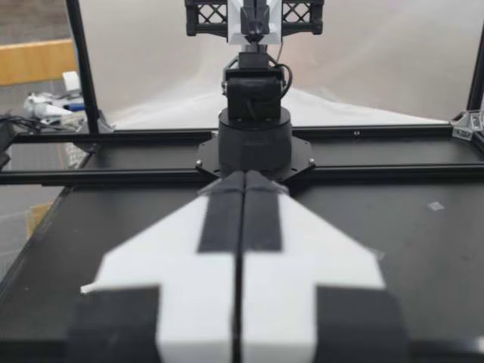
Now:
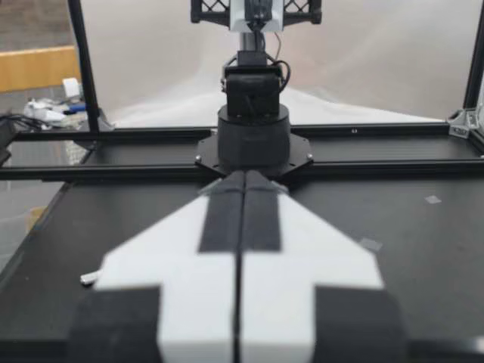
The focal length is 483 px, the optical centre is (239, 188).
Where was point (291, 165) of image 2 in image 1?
[293, 170]
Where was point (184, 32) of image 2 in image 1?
[185, 32]
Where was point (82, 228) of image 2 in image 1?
[81, 236]
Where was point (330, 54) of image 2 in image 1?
[332, 53]
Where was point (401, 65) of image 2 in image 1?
[404, 65]
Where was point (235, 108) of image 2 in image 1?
[236, 113]
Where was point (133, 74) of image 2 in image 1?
[133, 75]
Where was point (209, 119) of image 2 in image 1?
[210, 120]
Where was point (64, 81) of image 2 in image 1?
[64, 74]
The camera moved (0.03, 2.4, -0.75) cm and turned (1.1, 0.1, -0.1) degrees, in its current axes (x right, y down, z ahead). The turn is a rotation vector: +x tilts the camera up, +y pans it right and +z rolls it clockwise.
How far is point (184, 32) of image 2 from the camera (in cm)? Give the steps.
Match in image 1: (185, 32)
Lens distortion: small
Corrected for the turn = (185, 32) rotated by (-1.1, -0.1, 0.1) degrees = (185, 42)
Disparity in y = 42 - 32 = 10 px
Pixels from centre = 42 - 188 = -146 px
Depth = (focal length * move down - pixels from centre * move ahead) / disparity = (483 * 2.4 - (-146) * (-0.75)) / 10 = (1159.2 - 109.5) / 10 = 1049.7 / 10 = 105.0 cm
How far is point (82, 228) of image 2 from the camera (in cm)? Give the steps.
Match in image 1: (81, 236)
Lens distortion: small
Corrected for the turn = (81, 236) rotated by (-1.1, -0.1, 0.1) degrees = (80, 245)
Disparity in y = 245 - 228 = 17 px
Pixels from centre = 245 - 188 = 57 px
Depth = (focal length * move down - pixels from centre * move ahead) / disparity = (483 * 2.4 - 57 * (-0.75)) / 17 = (1159.2 - (-42.75)) / 17 = 1201.95 / 17 = 70.7 cm
